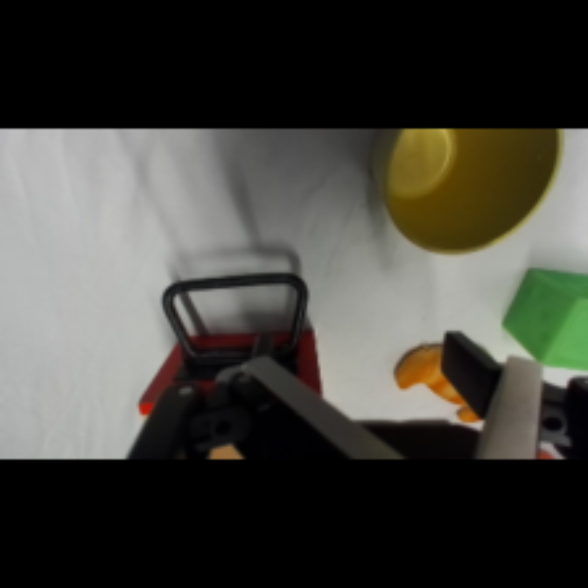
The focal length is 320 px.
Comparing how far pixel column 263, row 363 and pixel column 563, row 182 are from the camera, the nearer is pixel column 263, row 363.
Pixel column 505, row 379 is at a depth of 3.9 inches.
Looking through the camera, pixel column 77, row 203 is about 8.8 inches away.
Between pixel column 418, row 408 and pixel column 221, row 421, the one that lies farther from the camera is pixel column 418, row 408.
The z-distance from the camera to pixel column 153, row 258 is 9.6 inches.
